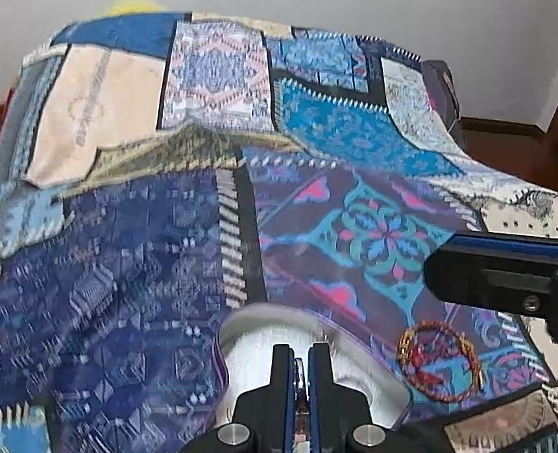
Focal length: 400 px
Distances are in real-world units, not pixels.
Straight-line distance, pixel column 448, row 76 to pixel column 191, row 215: 154.9 cm.
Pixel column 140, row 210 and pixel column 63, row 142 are 26.1 cm apart.
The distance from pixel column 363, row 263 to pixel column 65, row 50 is 56.4 cm.
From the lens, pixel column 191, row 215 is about 27.0 cm away.
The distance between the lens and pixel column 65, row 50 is 52.4 cm.
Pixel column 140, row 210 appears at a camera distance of 27.0 cm.
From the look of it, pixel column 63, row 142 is 44.1 cm from the camera.
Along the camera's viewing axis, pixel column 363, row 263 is 27.0 cm out.
